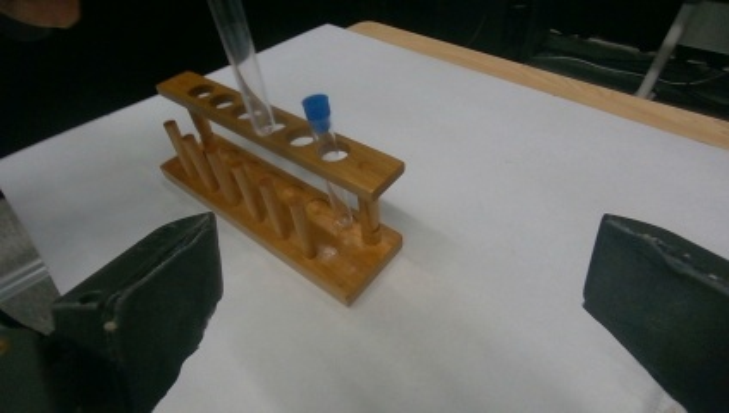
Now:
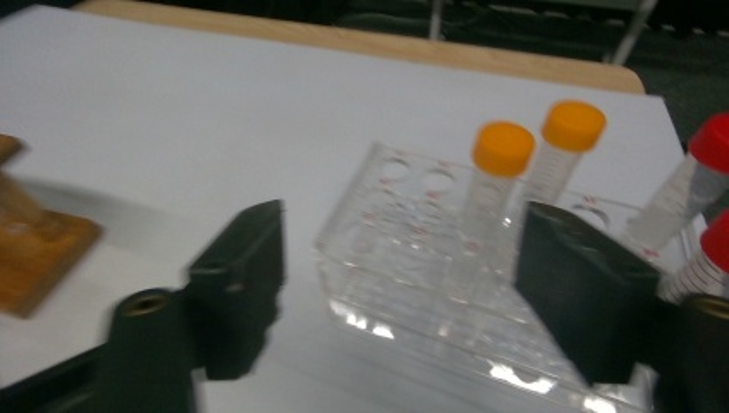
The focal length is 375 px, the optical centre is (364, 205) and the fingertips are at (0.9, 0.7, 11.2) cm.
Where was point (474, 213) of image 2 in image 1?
out of view
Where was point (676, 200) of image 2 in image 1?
out of view
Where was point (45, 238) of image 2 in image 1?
[368, 241]
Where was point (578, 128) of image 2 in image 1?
out of view
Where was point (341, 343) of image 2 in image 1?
out of view
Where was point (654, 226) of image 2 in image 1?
out of view
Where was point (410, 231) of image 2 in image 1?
out of view
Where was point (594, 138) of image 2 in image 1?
out of view
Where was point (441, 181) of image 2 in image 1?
out of view
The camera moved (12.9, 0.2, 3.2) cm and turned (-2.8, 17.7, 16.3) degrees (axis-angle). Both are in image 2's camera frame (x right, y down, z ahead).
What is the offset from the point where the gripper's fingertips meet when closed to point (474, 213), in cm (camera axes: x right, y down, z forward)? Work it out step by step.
In image 1: out of view, so can't triangulate
Estimated depth ≈ 16.7 cm
Right of the camera = (x − centre x) × depth / focal length = (474 − 364) × 16.7 / 375 = 4.9 cm
Down from the camera = (y − centre y) × depth / focal length = (213 − 205) × 16.7 / 375 = 0.4 cm
Offset = (right, down, depth) − fingertips = (4.9, 0.4, 16.7) − (0.9, 0.7, 11.2) = (4.0, -0.3, 5.5) cm
Between the fingers? no
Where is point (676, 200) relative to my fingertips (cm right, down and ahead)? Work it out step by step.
In image 1: out of view, so can't triangulate
Estimated depth ≈ 14.5 cm
Right of the camera = (x − centre x) × depth / focal length = (676 − 364) × 14.5 / 375 = 12.1 cm
Down from the camera = (y − centre y) × depth / focal length = (200 − 205) × 14.5 / 375 = -0.2 cm
Offset = (right, down, depth) − fingertips = (12.1, -0.2, 14.5) − (0.9, 0.7, 11.2) = (11.2, -0.9, 3.3) cm
Between the fingers? no
